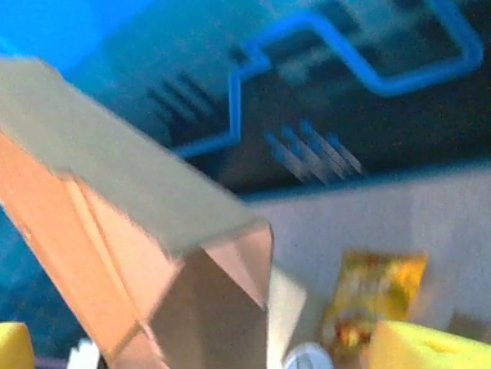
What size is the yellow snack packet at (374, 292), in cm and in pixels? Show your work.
True size ≈ 12.3 cm
Endpoints: (355, 353), (386, 254)
Apparent size = √((386 − 355)² + (353 − 254)²) = 104 px
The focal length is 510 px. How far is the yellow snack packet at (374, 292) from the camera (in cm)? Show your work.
Depth = focal length × true size / apparent size = 510 × 12.3 / 104 = 60.3 cm
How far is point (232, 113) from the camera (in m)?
0.76
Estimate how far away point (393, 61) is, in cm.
55.5
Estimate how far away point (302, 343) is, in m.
0.62
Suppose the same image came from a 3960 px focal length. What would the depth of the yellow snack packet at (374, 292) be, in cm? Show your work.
Depth = focal length × true size / apparent size = 3960 × 12.3 / 104 = 468.3 cm
